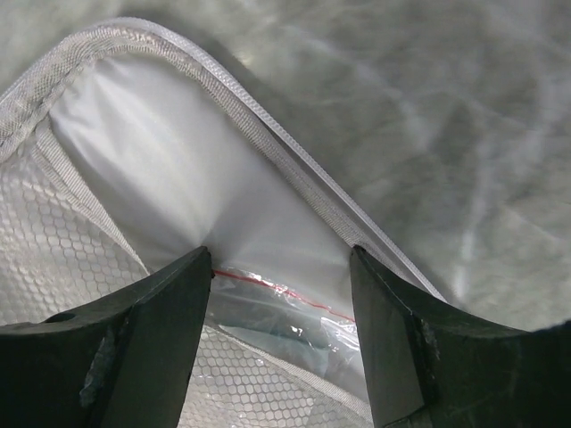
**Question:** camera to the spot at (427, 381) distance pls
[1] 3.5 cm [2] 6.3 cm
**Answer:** 2

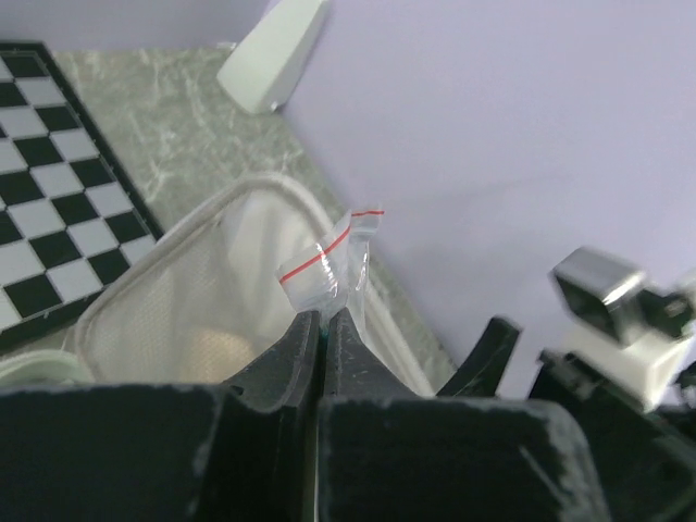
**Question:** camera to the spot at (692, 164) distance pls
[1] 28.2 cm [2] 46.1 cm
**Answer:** 2

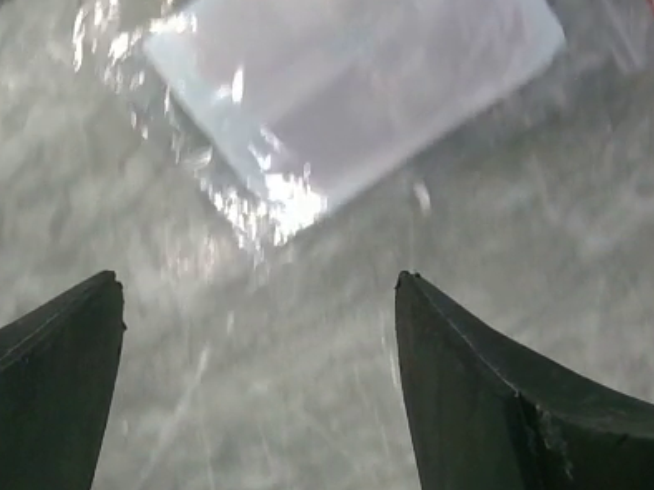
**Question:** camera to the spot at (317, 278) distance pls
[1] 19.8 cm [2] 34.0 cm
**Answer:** 1

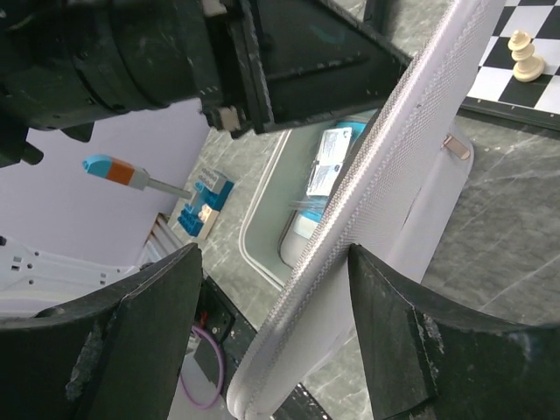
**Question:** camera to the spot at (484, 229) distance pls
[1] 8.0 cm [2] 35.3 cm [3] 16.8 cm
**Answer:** 2

